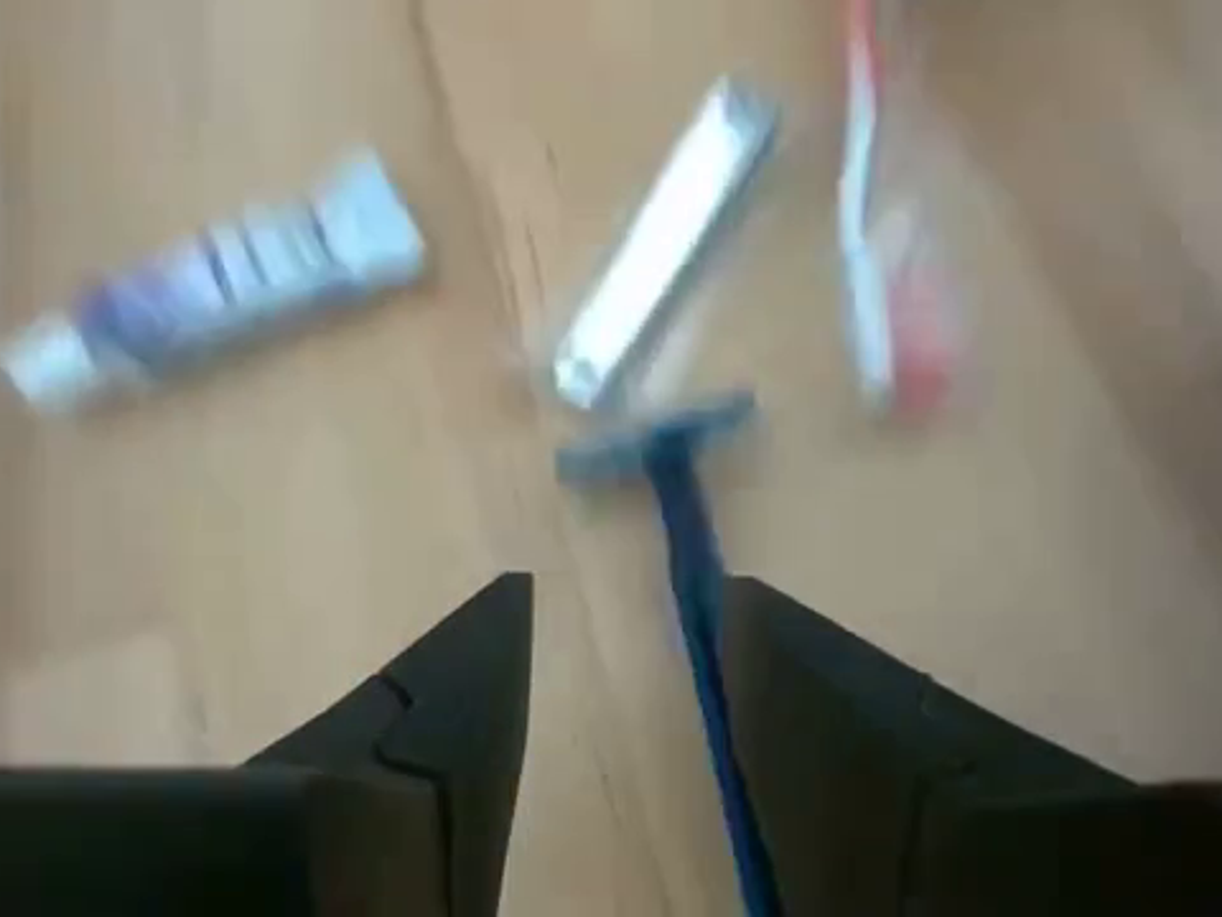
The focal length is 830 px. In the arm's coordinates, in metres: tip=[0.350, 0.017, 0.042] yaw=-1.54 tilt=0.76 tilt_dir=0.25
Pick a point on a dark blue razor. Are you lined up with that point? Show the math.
Dark blue razor: at (686, 569)
Where the gripper would land if lowered straight down: (674, 661)
Gap right in the image ≈ 0.003 m
Gap up in the image ≈ 0.016 m
Image right, in the arm's axes = (cos(yaw), sin(yaw)) = (cos(-1.54), sin(-1.54)) = (0.031, -1.000)
Image up, in the arm's axes = (-sin(yaw), cos(yaw)) = (1.000, 0.031)
Move = gap right × image right + gap up × image up = 0.003 × (0.031, -1.000) + 0.016 × (1.000, 0.031) = (0.016, -0.003) m
Target = tip + move = (0.350, 0.017) + (0.016, -0.003) = (0.366, 0.014) m
Length of the move = √(0.016² + (-0.003)²) = 0.016 m
Lined up (within 0.02 m)? 0.016 < 0.02, so yes
